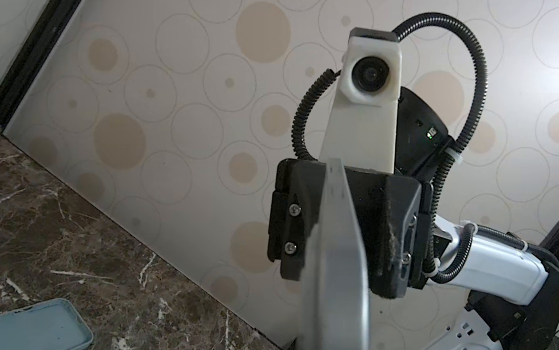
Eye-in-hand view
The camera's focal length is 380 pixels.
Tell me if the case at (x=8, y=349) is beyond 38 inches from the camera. No
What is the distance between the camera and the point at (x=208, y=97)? Roughly 30.4 inches.
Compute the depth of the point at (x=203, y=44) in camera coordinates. Roughly 29.6 inches.
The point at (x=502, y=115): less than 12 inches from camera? No
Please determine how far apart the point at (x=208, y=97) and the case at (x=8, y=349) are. Estimated: 18.3 inches.
